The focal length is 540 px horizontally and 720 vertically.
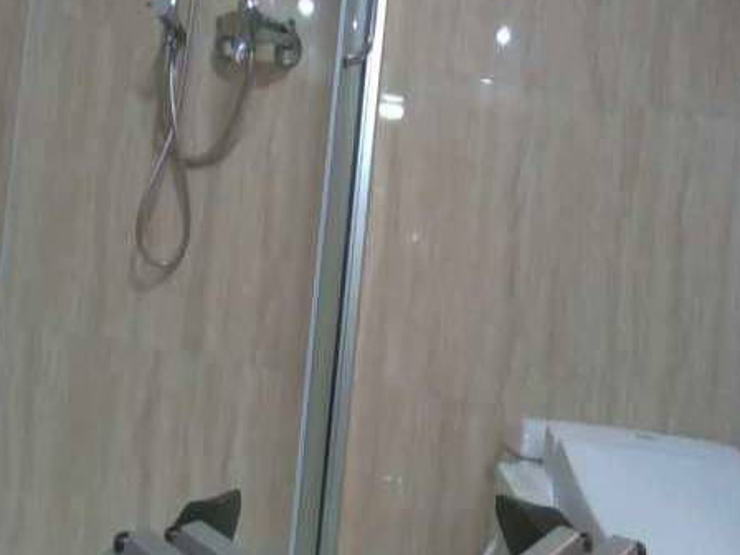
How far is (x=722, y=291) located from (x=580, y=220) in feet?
1.249

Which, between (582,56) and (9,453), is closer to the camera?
(9,453)

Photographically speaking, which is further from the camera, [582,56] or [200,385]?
[582,56]

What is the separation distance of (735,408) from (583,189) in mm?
557

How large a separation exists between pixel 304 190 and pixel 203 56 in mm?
360

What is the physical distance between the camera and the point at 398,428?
1.311 meters

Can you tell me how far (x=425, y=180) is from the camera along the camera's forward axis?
1.371 meters

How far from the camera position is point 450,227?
1.364 metres

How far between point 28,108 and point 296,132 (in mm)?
666

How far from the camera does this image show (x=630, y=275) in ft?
4.529

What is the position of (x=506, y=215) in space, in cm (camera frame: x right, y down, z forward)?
(33.8, -11.4, 137.5)

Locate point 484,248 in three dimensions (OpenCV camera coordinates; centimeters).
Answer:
(28.4, -5.3, 136.4)

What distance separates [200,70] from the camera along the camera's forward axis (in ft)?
4.469

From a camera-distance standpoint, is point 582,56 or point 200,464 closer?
point 200,464

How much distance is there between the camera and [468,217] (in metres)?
1.369

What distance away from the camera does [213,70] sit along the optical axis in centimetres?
136.5

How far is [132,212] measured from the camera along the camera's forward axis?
1.314 metres

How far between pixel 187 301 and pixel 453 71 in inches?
31.13

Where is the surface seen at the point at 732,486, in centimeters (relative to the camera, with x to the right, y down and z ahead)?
(63.5, 27.6, 95.5)

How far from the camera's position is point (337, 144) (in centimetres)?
92.6

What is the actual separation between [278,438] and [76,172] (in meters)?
0.701
